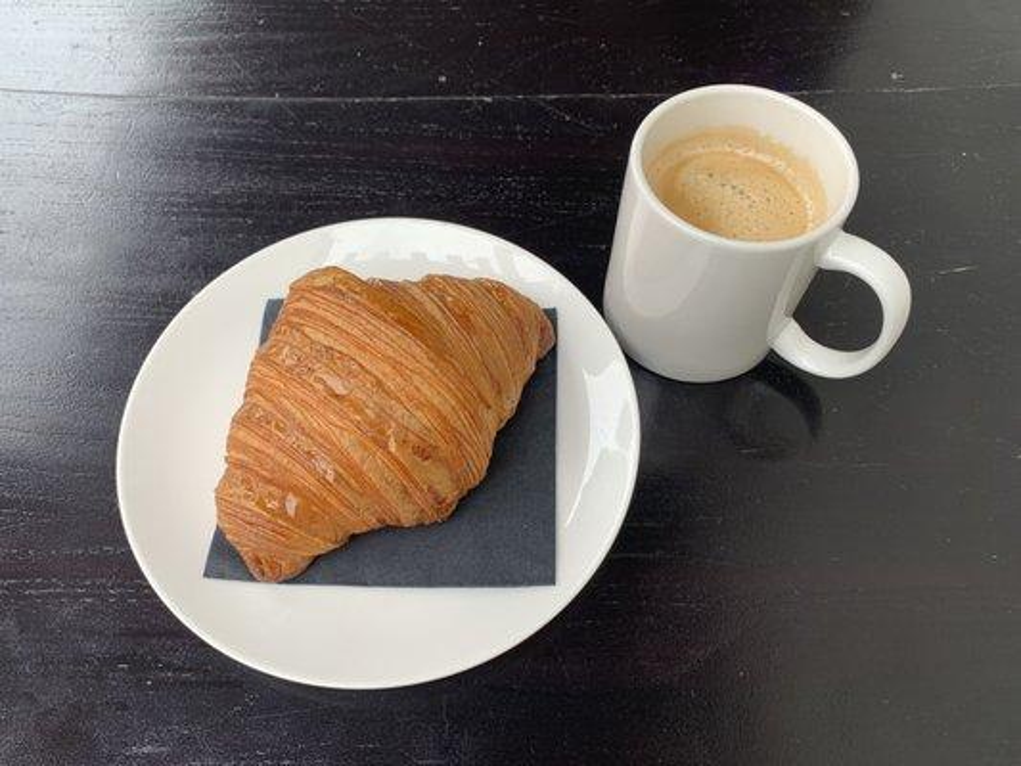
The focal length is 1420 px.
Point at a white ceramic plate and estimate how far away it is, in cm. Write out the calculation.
Location: (351, 613)
Opposite edges: (121, 510), (635, 422)
Apparent span = √((635 - 121)² + (510 - 422)²) = 521 px
Physical span ≈ 19.6 cm
Depth = focal length · physical span / apparent span = 1420 · 19.6 / 521 = 53.4 cm
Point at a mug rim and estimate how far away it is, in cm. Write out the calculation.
Location: (746, 244)
Opposite edges: (631, 142), (857, 196)
Apparent span = √((857 - 631)² + (196 - 142)²) = 232 px
Physical span ≈ 8.3 cm
Depth = focal length · physical span / apparent span = 1420 · 8.3 / 232 = 50.8 cm
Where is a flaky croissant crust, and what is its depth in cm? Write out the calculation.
Location: (370, 410)
Opposite edges: (225, 533), (516, 292)
Apparent span = √((516 - 225)² + (533 - 292)²) = 378 px
Physical span ≈ 13.6 cm
Depth = focal length · physical span / apparent span = 1420 · 13.6 / 378 = 51.1 cm
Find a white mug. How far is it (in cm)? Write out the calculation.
Location: (738, 280)
Opposite edges: (730, 376), (742, 89)
Apparent span = √((742 - 730)² + (376 - 89)²) = 287 px
Physical span ≈ 11.0 cm
Depth = focal length · physical span / apparent span = 1420 · 11.0 / 287 = 54.4 cm
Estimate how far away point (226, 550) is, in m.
0.52
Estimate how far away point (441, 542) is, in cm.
52.8
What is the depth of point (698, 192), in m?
0.56
